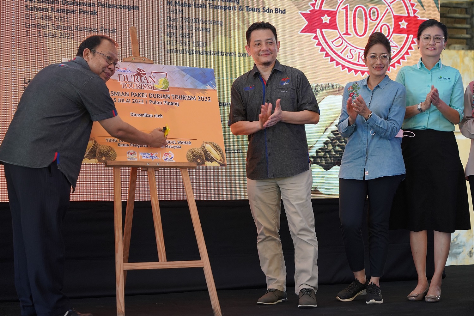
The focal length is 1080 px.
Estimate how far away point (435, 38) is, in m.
6.578
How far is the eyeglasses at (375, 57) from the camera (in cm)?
655.0
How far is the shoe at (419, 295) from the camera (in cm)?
663.0
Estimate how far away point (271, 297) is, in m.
6.367
